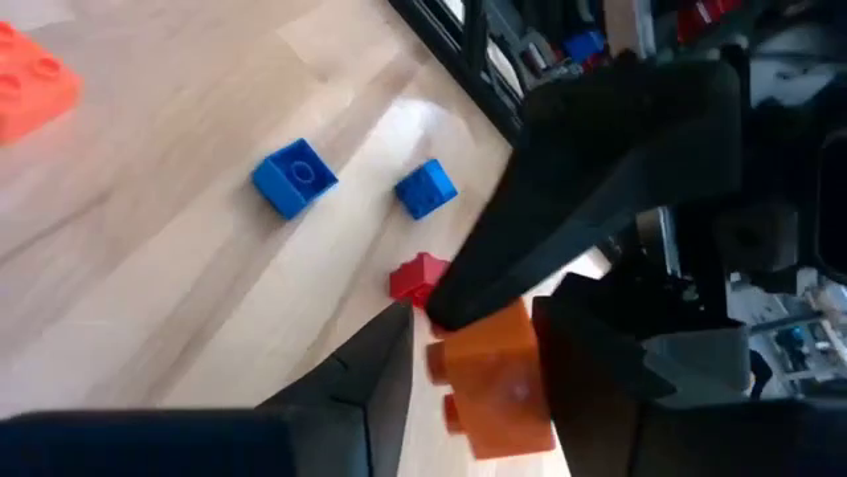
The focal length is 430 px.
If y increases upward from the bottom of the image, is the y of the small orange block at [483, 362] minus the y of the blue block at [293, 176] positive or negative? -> negative
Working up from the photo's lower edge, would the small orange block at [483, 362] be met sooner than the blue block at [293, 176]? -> yes
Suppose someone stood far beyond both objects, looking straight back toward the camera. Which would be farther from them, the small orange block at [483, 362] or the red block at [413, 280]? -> the small orange block
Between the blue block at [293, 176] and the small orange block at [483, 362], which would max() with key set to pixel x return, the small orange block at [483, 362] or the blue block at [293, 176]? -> the small orange block
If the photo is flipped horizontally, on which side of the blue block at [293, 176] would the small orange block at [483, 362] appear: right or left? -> left
